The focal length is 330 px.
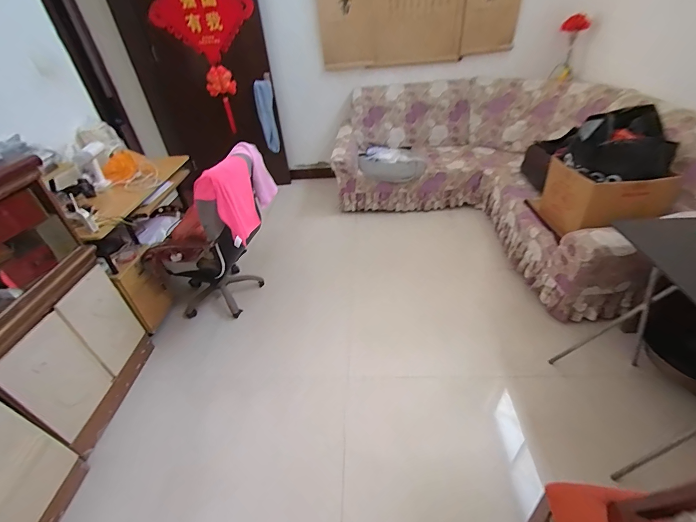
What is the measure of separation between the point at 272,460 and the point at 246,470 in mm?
110

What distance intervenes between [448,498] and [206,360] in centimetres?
122.9

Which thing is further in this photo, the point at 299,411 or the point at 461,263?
the point at 461,263

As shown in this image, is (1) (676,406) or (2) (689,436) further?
(1) (676,406)

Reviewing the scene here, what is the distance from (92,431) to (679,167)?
2861 millimetres

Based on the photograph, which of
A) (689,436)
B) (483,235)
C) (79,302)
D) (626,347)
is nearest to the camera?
(689,436)

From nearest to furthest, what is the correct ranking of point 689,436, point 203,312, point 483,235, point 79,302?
point 689,436 → point 79,302 → point 203,312 → point 483,235

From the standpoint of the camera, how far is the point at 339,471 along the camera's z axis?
1324mm

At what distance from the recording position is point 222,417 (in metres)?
1.55

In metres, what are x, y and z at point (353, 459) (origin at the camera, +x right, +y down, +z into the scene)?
(0.020, 0.805, 1.348)

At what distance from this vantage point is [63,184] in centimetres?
157.1

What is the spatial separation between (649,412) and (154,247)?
244.6 centimetres

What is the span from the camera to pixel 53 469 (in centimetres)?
112.7

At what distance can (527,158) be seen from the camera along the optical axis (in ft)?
7.66

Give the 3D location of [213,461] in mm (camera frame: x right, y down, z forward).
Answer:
(-581, 867, 1440)

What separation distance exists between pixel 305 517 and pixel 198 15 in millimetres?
2915

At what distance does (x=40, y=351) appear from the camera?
1.13 metres

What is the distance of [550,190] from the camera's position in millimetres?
1874

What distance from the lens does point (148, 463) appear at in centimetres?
144.7

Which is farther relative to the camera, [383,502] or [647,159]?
[647,159]

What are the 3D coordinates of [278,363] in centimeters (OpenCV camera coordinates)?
(-35.0, 51.3, 167.1)

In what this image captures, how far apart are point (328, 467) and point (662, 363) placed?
4.914 feet

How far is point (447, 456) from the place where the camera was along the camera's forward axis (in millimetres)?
1311
